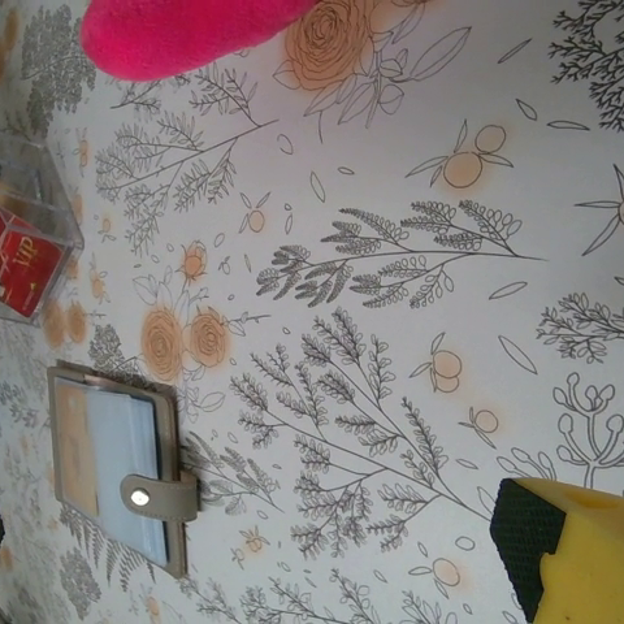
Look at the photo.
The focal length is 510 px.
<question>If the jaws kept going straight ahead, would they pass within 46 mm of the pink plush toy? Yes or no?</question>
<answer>No</answer>
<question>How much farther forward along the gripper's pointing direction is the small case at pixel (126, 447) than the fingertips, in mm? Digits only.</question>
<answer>165</answer>
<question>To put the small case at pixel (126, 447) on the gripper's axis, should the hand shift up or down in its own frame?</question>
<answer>down</answer>
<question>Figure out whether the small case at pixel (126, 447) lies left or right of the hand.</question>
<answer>left</answer>
